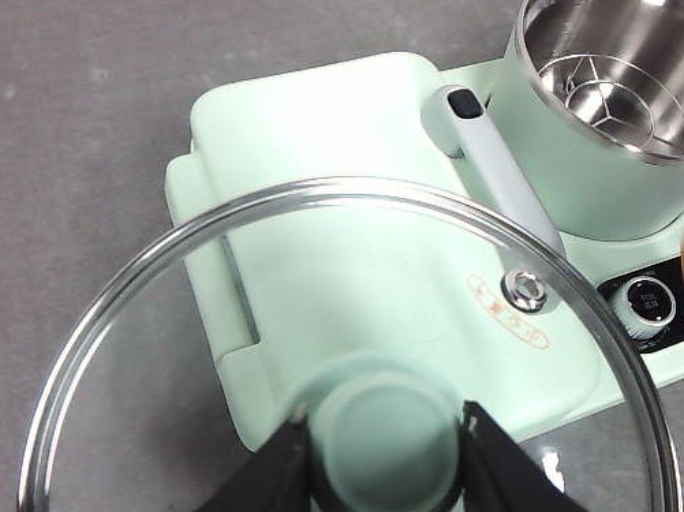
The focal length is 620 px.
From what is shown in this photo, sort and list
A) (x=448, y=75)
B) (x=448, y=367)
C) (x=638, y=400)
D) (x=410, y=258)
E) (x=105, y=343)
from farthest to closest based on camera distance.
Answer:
(x=448, y=75)
(x=105, y=343)
(x=410, y=258)
(x=448, y=367)
(x=638, y=400)

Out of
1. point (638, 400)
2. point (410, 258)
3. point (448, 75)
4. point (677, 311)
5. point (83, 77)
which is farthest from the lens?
point (83, 77)

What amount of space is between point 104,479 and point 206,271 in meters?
0.133

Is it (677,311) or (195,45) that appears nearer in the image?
(677,311)

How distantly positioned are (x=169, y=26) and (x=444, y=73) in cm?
23.8

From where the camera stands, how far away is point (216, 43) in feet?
1.736

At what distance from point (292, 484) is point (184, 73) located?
46.5 cm

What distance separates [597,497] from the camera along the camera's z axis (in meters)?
0.366

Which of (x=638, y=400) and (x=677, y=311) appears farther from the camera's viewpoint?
(x=677, y=311)

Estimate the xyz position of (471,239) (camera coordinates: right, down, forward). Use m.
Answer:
(0.073, -0.009, 0.344)

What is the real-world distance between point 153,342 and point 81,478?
8.7 centimetres

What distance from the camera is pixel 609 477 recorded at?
372 mm

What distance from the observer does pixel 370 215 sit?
0.348 meters

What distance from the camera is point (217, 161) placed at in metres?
0.363

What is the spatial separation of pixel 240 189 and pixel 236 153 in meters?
0.025

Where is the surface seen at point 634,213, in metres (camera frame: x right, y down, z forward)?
(0.174, -0.025, 0.361)

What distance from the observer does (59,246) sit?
42.7 cm

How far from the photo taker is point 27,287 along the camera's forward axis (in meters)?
0.411

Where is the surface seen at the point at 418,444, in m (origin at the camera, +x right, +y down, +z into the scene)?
(0.013, 0.033, 0.108)

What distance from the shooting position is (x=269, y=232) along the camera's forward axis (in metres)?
0.342

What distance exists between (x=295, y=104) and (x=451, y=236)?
129 millimetres

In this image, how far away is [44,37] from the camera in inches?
20.38
